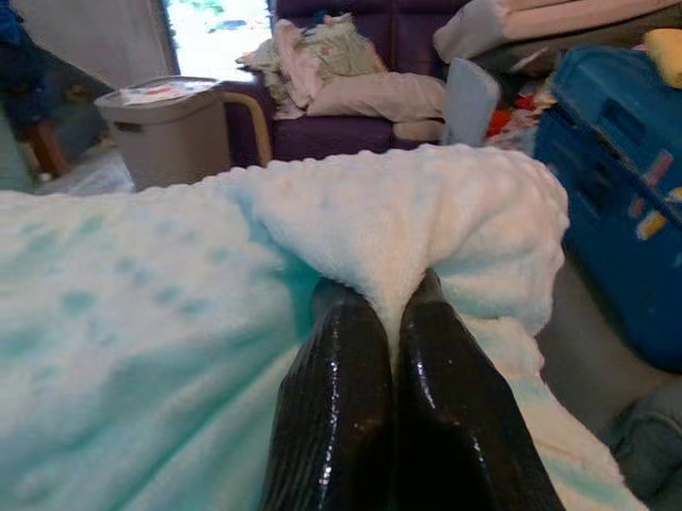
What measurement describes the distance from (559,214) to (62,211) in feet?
0.599

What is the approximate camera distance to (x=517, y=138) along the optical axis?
108.2 cm

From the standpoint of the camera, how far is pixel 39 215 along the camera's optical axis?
0.158 meters

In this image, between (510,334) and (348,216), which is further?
(510,334)

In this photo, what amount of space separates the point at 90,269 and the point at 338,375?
9.2 cm

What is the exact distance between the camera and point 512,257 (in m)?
0.118

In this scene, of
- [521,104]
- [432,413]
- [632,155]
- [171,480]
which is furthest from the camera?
[521,104]

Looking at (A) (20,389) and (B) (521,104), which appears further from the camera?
(B) (521,104)

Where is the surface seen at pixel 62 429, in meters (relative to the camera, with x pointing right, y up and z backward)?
(-0.055, -0.034, -0.084)

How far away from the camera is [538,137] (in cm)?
93.9

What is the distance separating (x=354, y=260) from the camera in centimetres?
8.5

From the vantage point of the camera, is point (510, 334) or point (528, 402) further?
point (510, 334)

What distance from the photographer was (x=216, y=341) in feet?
0.310

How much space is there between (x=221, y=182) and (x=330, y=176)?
0.056 m

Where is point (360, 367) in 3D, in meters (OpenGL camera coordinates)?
(0.003, -0.016, -0.063)

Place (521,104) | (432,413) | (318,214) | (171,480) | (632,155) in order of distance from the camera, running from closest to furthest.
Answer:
1. (432,413)
2. (171,480)
3. (318,214)
4. (632,155)
5. (521,104)

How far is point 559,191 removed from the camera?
177mm

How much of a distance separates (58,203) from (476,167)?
15.6 cm

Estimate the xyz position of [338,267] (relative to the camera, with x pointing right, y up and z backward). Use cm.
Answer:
(-0.1, -0.2, -8.7)

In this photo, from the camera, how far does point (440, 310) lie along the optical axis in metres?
0.075

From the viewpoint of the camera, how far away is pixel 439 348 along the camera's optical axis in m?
0.068

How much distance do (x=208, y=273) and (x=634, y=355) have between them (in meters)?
0.663

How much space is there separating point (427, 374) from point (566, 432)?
58 millimetres
